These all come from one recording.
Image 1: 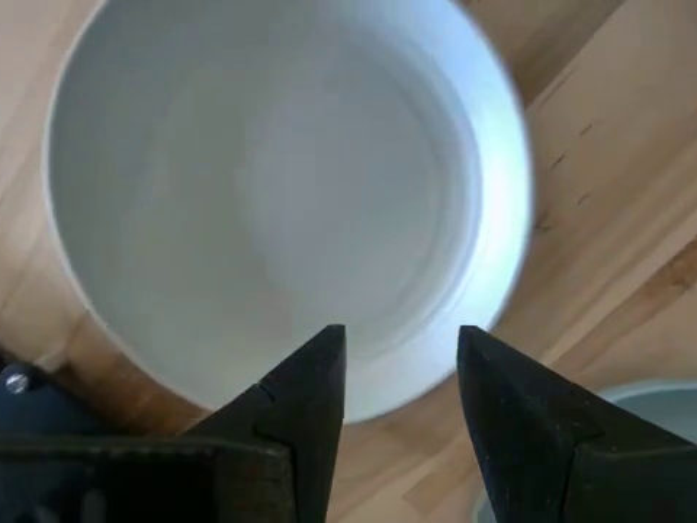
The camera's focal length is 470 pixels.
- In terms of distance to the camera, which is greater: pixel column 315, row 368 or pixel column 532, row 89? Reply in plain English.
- Pixel column 532, row 89 is further away.
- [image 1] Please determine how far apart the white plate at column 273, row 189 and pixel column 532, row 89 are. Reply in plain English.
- Roughly 11.5 cm in a straight line.
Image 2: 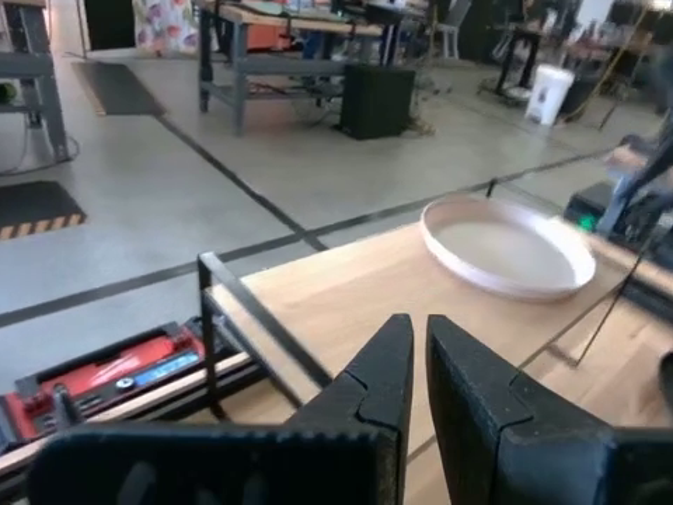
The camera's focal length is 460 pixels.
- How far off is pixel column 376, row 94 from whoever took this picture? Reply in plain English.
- The camera is 377.0 cm from pixel column 376, row 94.
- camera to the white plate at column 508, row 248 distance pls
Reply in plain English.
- It's roughly 48.7 cm from the lens.
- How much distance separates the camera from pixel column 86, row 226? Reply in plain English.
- About 224.9 cm.
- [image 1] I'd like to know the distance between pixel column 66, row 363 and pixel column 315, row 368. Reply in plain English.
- roughly 22.6 cm
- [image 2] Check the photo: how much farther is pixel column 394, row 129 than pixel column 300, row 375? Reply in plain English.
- 380.1 cm, approximately.
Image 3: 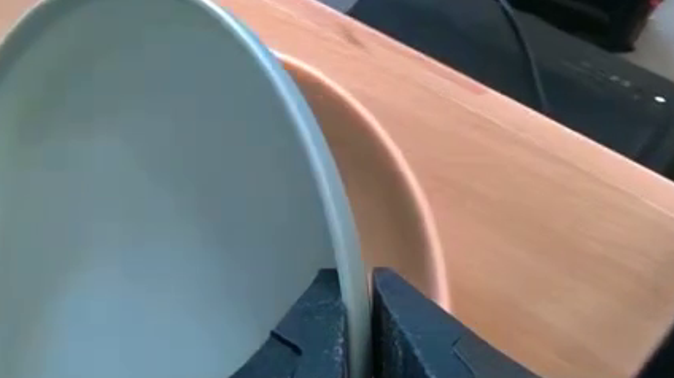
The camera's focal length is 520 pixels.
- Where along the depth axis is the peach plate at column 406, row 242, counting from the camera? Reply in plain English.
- 16.3 cm from the camera.
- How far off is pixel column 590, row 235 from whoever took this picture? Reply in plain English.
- Maybe 16.6 cm.
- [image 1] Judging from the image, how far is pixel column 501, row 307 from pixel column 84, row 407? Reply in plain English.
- Roughly 20.9 cm in a straight line.
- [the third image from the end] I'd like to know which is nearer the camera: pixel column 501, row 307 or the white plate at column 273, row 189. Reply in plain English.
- Pixel column 501, row 307 is the nearer one.
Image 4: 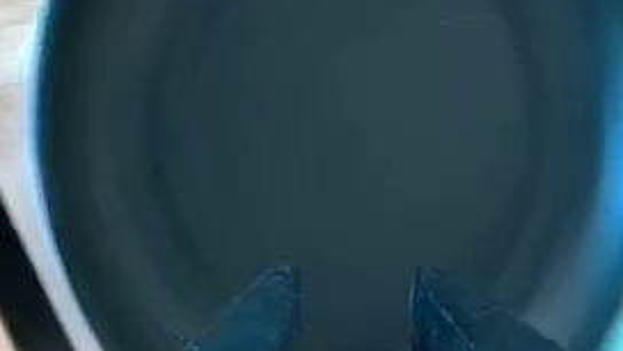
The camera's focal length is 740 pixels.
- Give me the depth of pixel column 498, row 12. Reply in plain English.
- Approximately 22.9 cm.
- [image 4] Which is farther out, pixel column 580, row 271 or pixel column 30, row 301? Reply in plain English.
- Pixel column 580, row 271 is the more distant one.
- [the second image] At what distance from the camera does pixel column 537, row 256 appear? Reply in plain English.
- Maybe 48.5 cm.
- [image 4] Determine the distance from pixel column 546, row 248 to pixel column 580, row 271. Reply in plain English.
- Close to 1.2 cm.
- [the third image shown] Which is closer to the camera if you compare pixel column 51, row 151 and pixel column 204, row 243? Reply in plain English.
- Pixel column 204, row 243 is nearer the lens.
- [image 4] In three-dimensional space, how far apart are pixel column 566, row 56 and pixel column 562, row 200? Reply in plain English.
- I get 4.5 cm.
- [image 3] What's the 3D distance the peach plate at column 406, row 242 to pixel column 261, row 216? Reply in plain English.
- ~5.7 cm
